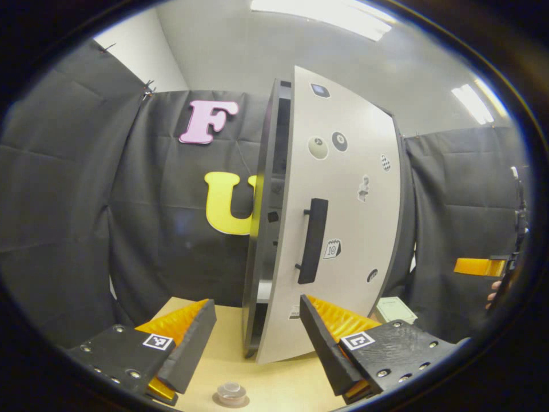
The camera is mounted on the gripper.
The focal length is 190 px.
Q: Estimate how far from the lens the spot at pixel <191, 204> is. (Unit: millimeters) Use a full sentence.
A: The spot at pixel <191, 204> lies at roughly 775 mm from the camera.
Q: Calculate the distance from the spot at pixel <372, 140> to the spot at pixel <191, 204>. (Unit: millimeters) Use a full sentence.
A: Going straight from the spot at pixel <372, 140> to the spot at pixel <191, 204> covers 763 mm.
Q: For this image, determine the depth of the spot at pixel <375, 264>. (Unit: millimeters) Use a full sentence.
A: The distance from the camera to the spot at pixel <375, 264> comes out to 415 mm.
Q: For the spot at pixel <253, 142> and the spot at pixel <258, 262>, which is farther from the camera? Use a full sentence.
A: Between the spot at pixel <253, 142> and the spot at pixel <258, 262>, the object deeper in the scene is the spot at pixel <253, 142>.
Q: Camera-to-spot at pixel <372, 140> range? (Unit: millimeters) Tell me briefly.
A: The spot at pixel <372, 140> sits 399 mm from the camera.
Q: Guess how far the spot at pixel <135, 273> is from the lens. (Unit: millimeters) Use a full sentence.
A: The spot at pixel <135, 273> is at a depth of 668 mm.
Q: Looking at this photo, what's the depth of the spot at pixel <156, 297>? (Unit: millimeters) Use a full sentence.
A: Seen from the camera, the spot at pixel <156, 297> lies at a depth of 696 mm.
